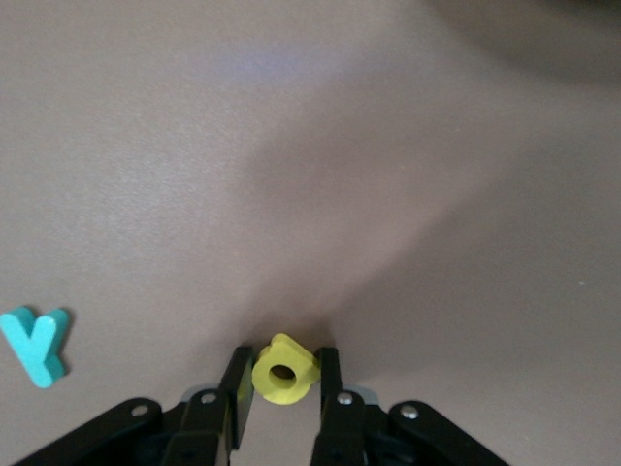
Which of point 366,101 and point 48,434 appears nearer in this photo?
point 366,101

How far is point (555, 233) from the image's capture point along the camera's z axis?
145mm

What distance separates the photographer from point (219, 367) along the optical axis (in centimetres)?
16.2

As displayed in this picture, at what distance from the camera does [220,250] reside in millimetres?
151

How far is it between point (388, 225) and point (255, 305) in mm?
63

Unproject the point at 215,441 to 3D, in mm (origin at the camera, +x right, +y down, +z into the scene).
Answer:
(-24, 51, 92)

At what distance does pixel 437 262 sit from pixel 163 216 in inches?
4.34

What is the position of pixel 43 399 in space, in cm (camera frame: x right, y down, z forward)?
(-12.2, 7.5, 16.8)

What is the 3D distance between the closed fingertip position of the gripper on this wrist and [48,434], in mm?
116

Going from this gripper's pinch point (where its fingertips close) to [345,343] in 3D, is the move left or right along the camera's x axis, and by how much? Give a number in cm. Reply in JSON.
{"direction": "right", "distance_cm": 2.5}

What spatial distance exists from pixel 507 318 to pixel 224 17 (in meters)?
0.159

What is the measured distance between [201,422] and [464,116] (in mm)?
134

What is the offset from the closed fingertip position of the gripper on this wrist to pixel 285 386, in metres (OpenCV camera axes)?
(0.000, 0.003, -0.010)

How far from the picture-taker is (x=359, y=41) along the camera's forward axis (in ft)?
0.438

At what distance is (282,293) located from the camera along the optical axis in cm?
15.4

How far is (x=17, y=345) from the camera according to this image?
153 mm

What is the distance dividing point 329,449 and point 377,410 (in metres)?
0.036

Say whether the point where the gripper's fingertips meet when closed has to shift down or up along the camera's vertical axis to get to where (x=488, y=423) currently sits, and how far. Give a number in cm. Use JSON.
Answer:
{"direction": "down", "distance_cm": 2.3}

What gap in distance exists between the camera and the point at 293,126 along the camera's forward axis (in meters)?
0.140

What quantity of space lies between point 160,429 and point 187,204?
3.12 inches

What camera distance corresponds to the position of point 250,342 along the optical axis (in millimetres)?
159

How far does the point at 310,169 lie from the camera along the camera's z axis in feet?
0.470

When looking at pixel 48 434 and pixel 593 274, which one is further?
pixel 48 434

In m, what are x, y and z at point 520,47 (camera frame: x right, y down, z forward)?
(0.073, -0.066, 0.131)
